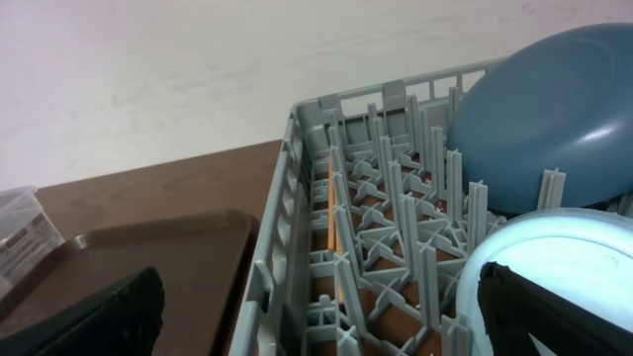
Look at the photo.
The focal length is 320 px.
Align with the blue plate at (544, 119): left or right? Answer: right
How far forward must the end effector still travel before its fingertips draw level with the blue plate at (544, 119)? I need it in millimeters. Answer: 177
